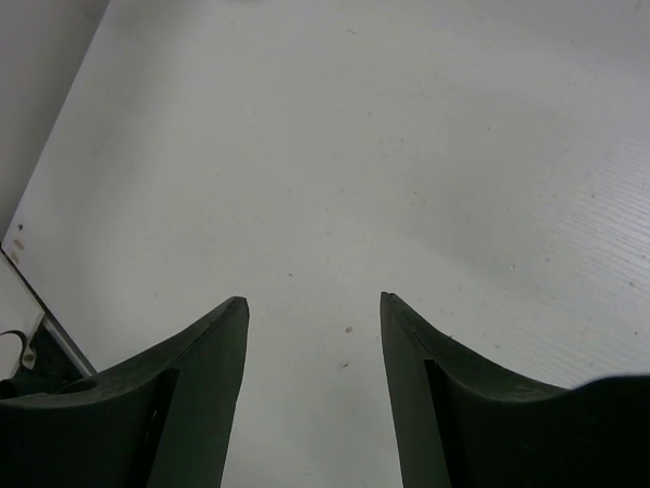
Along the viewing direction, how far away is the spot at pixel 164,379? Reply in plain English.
Looking through the camera, the spot at pixel 164,379 is about 78 mm away.

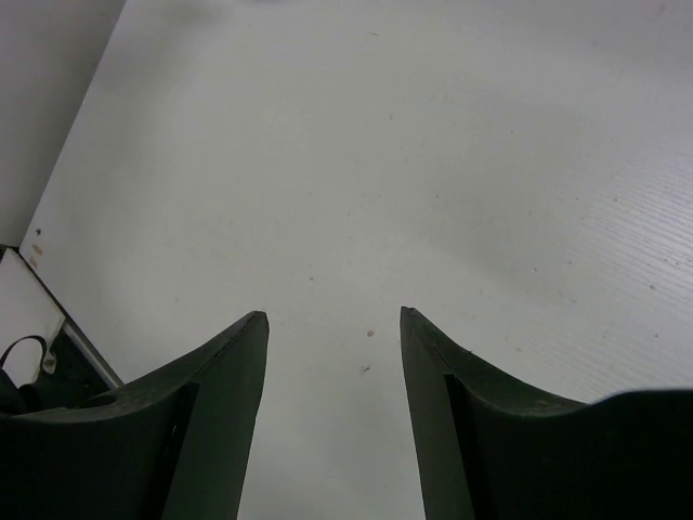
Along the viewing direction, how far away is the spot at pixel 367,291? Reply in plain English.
Looking through the camera, the spot at pixel 367,291 is about 335 mm away.

